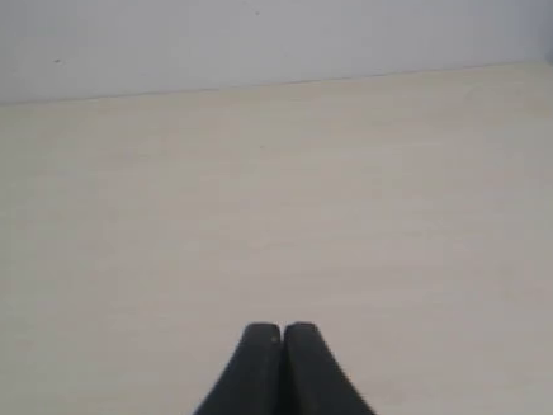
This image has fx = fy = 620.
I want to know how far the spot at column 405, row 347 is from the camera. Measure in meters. Close to 0.359 m.
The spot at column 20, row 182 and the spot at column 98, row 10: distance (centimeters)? Straight line: 19.4 cm.
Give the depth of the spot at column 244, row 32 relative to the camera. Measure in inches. The depth is 24.9 in.
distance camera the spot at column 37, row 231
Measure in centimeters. I'd say 45.6 cm.
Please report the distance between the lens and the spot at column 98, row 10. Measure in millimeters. Looks like 602 mm.
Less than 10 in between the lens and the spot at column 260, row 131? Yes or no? no
